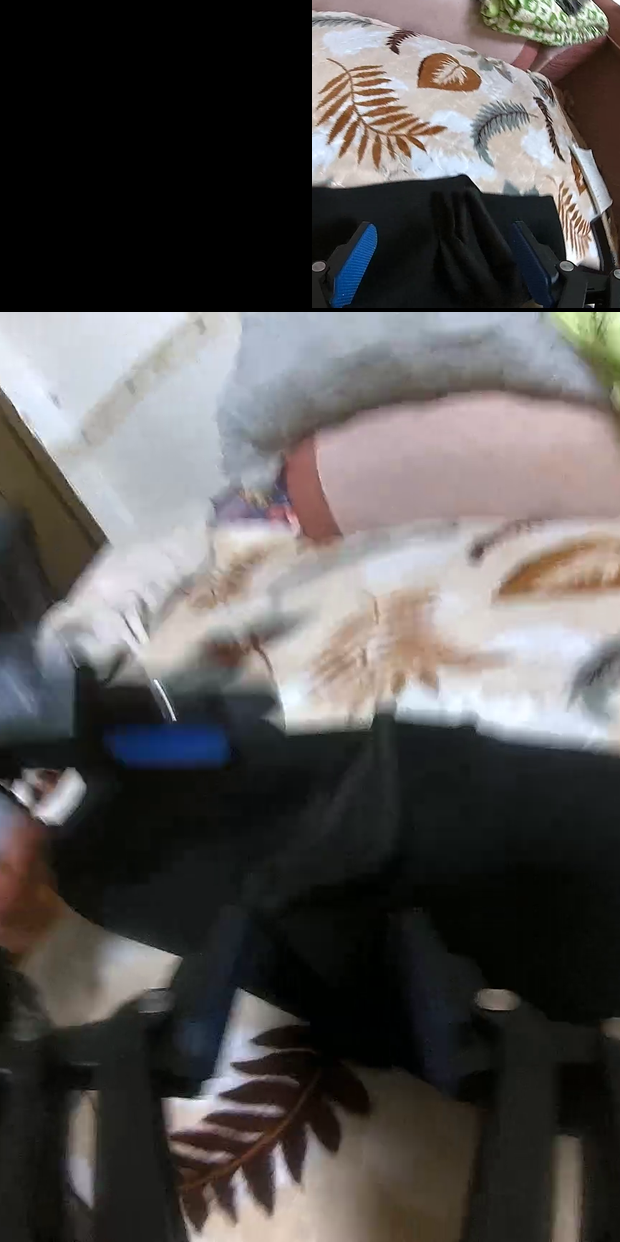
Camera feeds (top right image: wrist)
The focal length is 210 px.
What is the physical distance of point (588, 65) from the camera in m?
0.630

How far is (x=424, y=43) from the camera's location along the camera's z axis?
0.369m

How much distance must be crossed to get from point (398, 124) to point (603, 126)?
0.654m

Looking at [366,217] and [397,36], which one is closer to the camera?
[366,217]

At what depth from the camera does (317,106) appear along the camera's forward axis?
169 mm

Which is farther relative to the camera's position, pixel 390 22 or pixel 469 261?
pixel 390 22

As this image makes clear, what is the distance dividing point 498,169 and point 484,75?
23.3 cm

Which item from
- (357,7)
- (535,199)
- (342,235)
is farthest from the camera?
(357,7)

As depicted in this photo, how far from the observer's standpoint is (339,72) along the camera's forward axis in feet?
0.679

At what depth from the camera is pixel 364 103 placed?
0.208 meters

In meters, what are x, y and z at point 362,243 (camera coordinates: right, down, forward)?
(-0.052, 0.045, 0.087)

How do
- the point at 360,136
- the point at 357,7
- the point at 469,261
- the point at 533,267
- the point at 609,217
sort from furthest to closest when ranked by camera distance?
the point at 609,217, the point at 357,7, the point at 360,136, the point at 469,261, the point at 533,267

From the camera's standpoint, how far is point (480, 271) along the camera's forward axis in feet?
0.451

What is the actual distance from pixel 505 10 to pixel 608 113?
0.467 meters

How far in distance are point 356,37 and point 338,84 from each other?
0.128 metres

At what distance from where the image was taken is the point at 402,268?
0.126 metres

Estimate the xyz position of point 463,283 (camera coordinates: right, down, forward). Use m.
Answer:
(0.000, 0.098, 0.134)

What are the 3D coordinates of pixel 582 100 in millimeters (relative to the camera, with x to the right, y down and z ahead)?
(427, -200, 641)

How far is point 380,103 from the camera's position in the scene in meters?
0.220

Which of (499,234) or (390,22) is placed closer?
(499,234)

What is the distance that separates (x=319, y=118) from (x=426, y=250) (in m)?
0.163

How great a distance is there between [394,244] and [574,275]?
0.395 feet

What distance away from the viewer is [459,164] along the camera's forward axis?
0.790 ft
